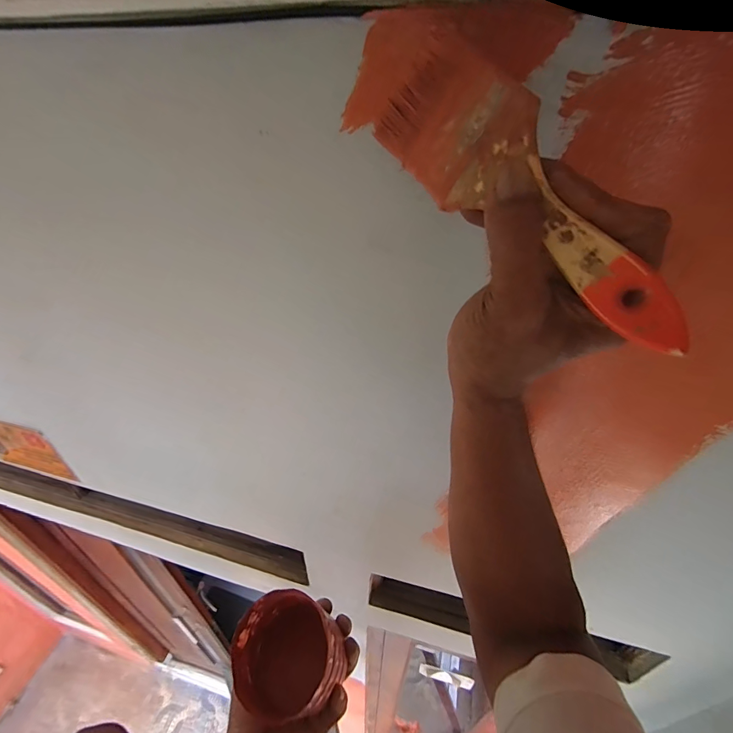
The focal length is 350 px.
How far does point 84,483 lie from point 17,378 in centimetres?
24.6

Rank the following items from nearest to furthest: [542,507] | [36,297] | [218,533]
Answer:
[542,507] < [36,297] < [218,533]

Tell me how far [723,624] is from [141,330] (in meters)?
1.227

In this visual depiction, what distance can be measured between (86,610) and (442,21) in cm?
270.5

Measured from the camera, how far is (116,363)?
2.618 feet

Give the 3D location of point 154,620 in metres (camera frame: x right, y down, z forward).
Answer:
(-1.118, 1.345, 1.862)

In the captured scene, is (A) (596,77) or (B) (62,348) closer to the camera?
(A) (596,77)

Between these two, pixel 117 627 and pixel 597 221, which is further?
pixel 117 627

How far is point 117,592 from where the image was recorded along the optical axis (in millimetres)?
1739

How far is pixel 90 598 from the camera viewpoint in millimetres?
1781

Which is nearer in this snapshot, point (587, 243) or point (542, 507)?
point (587, 243)

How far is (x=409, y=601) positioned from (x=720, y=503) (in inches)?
24.03

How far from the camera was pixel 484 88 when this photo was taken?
179mm

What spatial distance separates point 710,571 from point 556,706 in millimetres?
664

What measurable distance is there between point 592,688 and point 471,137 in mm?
340

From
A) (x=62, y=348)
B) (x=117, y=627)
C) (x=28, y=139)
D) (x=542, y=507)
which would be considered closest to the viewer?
(x=542, y=507)

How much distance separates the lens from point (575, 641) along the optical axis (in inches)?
11.23

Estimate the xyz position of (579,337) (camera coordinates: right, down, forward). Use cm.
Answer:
(10.9, -1.5, 18.0)

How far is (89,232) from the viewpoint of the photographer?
630mm

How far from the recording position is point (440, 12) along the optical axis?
0.193m

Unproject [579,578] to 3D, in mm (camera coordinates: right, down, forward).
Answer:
(513, 510, 847)

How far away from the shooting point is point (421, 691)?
7.121 ft

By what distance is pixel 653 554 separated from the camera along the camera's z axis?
2.446ft
